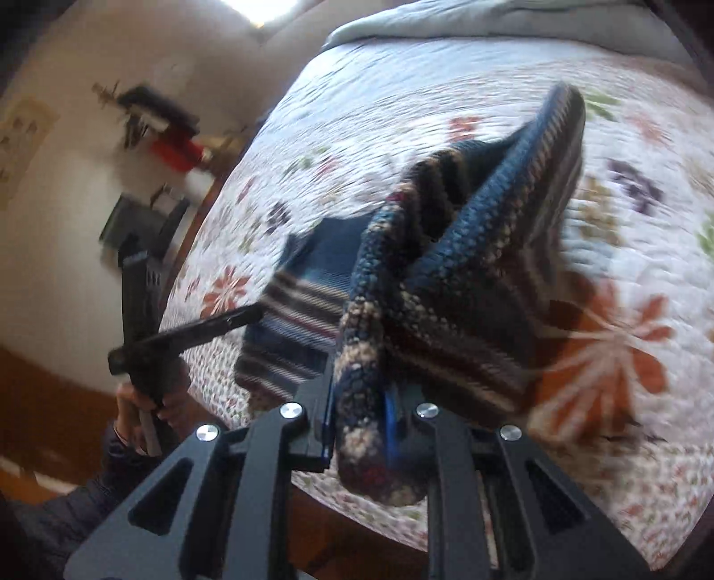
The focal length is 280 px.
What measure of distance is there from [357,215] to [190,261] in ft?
2.025

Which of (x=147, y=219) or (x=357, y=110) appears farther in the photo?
(x=147, y=219)

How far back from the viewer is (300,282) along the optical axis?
38.9cm

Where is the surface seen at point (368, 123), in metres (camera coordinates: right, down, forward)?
(0.019, -0.377, 0.528)

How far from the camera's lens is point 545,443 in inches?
7.14

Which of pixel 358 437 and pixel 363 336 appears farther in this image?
pixel 363 336

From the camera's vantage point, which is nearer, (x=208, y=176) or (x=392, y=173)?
(x=392, y=173)

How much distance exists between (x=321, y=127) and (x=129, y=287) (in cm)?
63.4

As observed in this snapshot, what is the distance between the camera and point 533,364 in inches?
8.13

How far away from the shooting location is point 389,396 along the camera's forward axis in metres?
0.091

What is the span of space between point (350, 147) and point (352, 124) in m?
0.106

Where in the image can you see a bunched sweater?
(446, 250)

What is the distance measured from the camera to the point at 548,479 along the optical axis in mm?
46

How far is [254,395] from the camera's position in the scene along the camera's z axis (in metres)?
0.368

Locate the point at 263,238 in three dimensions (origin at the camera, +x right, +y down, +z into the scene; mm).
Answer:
(-203, -111, 540)

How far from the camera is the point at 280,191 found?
1.923 feet

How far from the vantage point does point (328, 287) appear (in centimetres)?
35.6

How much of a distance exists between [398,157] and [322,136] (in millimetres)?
301
